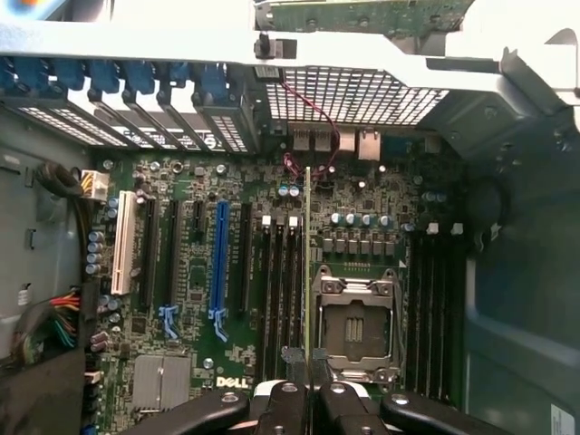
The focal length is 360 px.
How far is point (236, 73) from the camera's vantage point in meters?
0.203

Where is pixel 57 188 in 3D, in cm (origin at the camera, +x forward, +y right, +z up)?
(25.2, -16.5, 2.3)

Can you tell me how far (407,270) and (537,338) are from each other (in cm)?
10.7

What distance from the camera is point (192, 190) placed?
12.25 inches

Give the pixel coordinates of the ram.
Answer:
[308,264]

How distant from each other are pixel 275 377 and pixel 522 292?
195 millimetres

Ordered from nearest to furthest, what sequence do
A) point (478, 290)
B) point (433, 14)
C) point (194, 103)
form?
point (194, 103)
point (433, 14)
point (478, 290)

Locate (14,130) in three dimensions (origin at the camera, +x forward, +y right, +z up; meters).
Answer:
(0.230, -0.179, 0.060)

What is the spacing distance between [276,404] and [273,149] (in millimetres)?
248

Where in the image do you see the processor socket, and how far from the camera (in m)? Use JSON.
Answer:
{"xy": [355, 332], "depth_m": 0.297}

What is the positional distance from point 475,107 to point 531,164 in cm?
5.6

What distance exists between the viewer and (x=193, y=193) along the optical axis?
311mm

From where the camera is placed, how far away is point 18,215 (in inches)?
9.41

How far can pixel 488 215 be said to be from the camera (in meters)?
0.270

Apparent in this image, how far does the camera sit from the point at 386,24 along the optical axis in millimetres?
281

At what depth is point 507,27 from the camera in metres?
0.339

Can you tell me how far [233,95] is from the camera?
0.204 m

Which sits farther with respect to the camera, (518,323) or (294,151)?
(294,151)

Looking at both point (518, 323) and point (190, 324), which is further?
point (190, 324)
